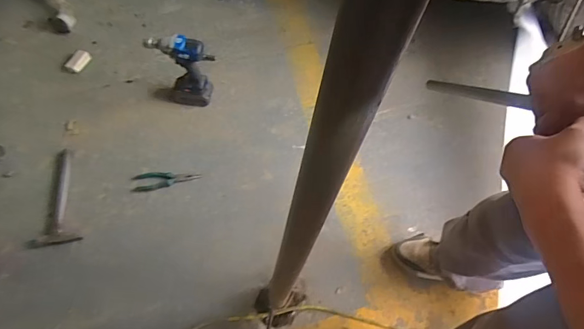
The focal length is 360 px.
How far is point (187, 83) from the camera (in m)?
1.077
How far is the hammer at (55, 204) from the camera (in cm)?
103.0
